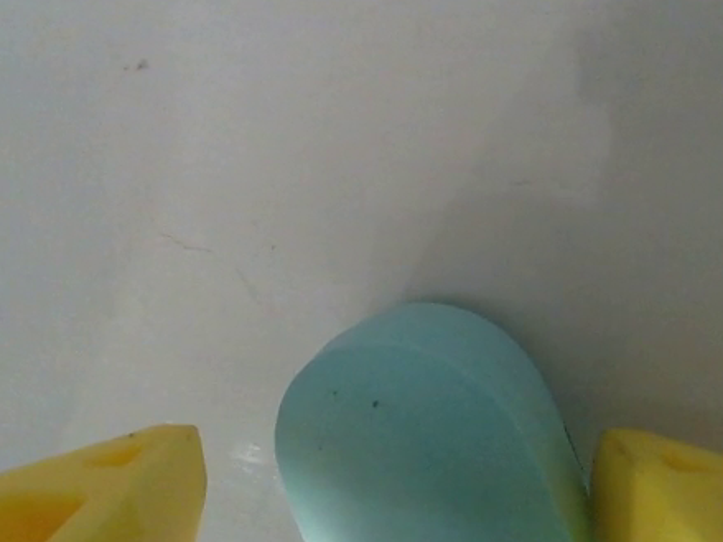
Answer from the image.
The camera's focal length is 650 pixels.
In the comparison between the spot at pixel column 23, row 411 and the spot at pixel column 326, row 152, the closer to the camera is the spot at pixel column 326, row 152.
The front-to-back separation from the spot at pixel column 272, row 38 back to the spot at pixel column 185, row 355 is 1.1 inches.
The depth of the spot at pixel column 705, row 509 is 2.6 inches.
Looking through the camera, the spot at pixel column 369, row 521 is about 3.4 inches away.
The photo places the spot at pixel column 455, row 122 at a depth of 3.8 inches.
